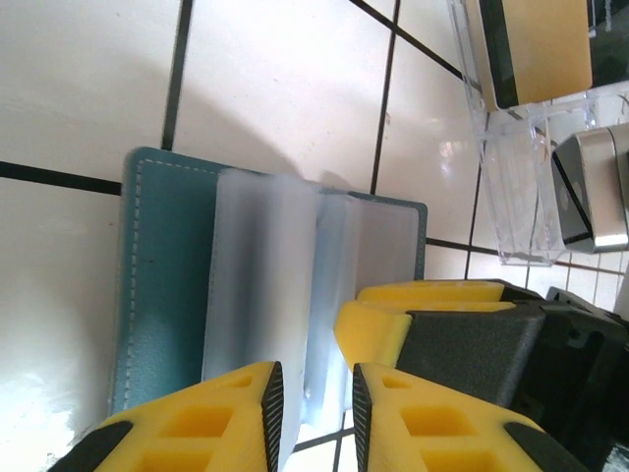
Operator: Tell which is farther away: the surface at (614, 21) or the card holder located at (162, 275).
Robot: The surface at (614, 21)
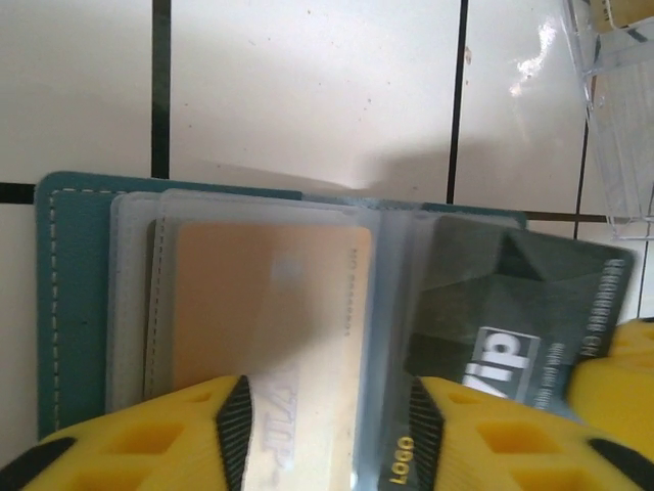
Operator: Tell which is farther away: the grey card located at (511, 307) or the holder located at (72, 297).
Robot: The grey card
